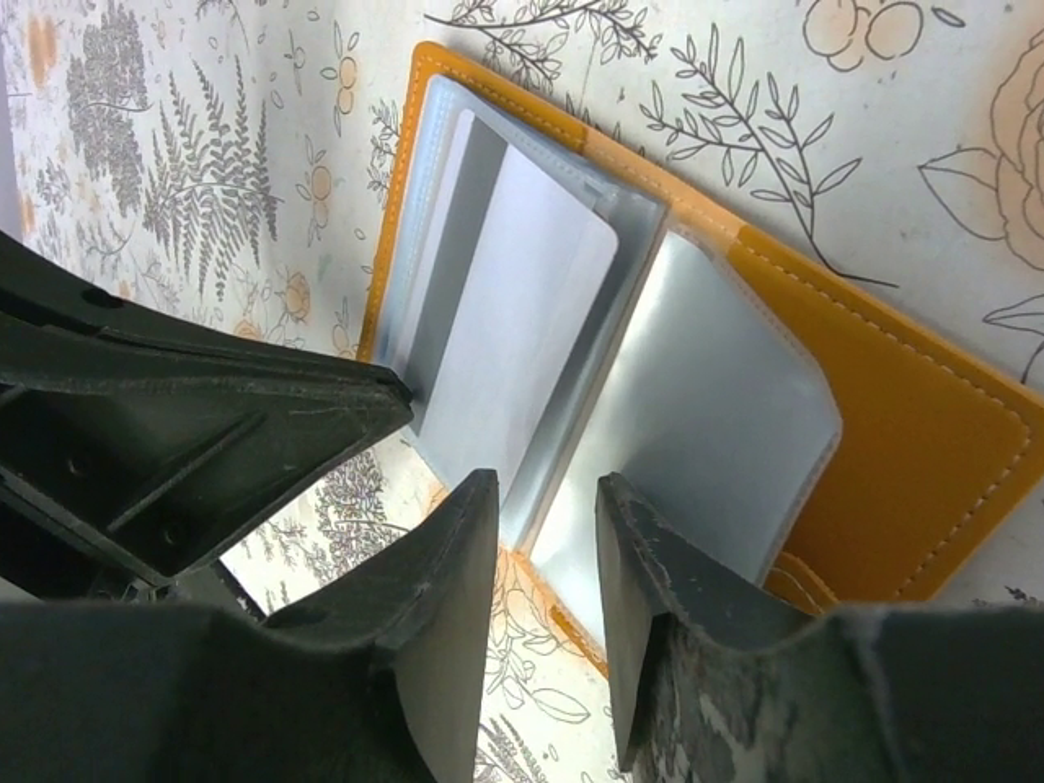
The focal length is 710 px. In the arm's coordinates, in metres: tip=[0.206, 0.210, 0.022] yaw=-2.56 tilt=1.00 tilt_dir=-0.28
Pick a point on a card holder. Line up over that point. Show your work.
Card holder: pixel (953, 436)
Where the gripper would land: (577, 477)
Offset right in the image ≈ 0.072 m
Offset up in the image ≈ 0.020 m
Image right, in the arm's axes = (cos(yaw), sin(yaw)) = (cos(-2.56), sin(-2.56)) = (-0.836, -0.549)
Image up, in the arm's axes = (-sin(yaw), cos(yaw)) = (0.549, -0.836)
Move = offset right × image right + offset up × image up = 0.072 × (-0.836, -0.549) + 0.020 × (0.549, -0.836) = (-0.049, -0.056) m
Target = tip + move = (0.206, 0.210) + (-0.049, -0.056) = (0.157, 0.154) m
Length of the move = √((-0.049)² + (-0.056)²) = 0.074 m
Lined up already (within 0.02 m)? 0.074 ≥ 0.02, so no
